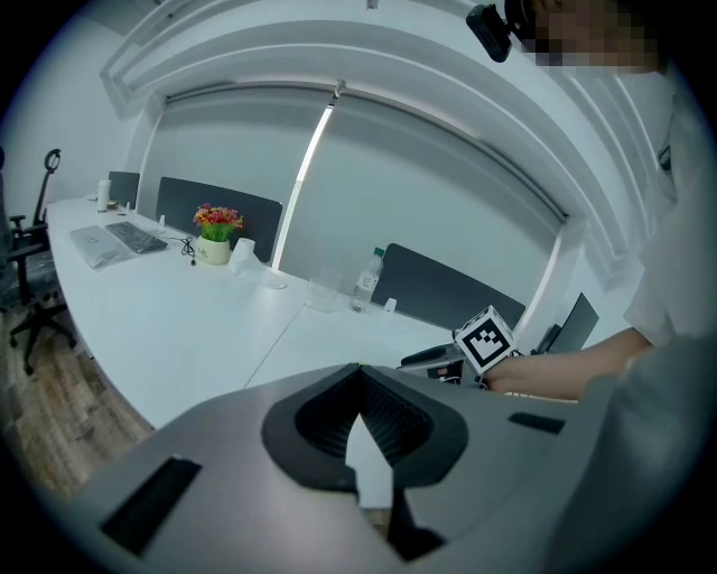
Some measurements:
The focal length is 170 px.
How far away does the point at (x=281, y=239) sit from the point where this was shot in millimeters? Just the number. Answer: 878
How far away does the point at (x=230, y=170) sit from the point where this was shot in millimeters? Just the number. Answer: 768
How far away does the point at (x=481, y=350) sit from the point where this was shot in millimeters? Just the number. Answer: 196
